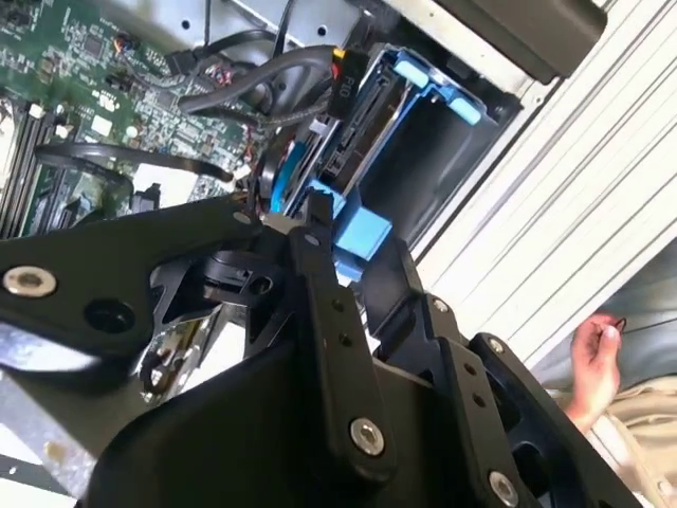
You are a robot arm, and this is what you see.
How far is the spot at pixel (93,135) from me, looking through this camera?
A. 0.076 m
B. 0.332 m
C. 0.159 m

B

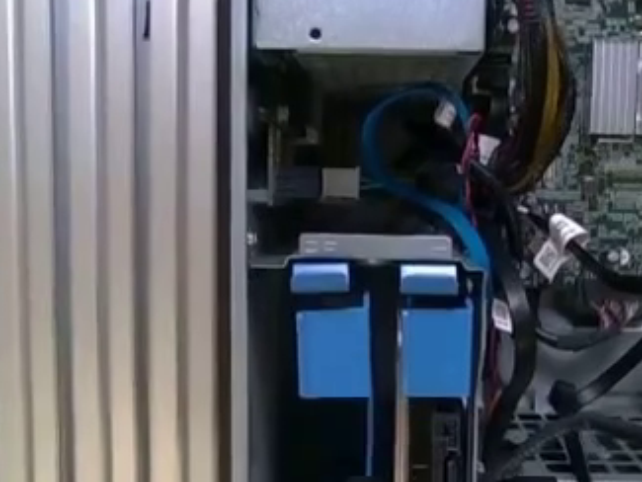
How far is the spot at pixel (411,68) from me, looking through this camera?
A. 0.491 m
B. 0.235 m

B

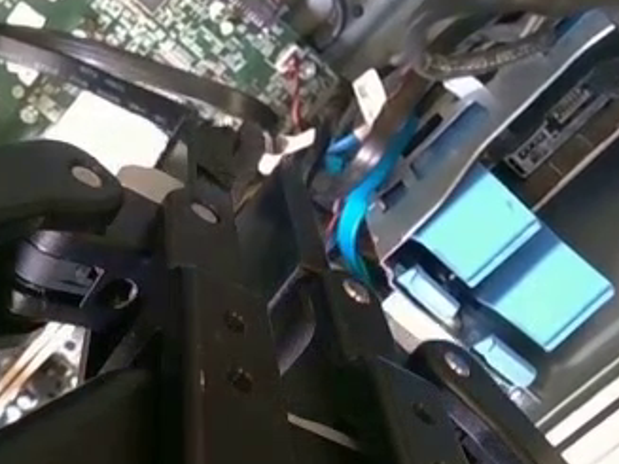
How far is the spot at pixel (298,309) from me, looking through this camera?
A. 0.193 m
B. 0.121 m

B

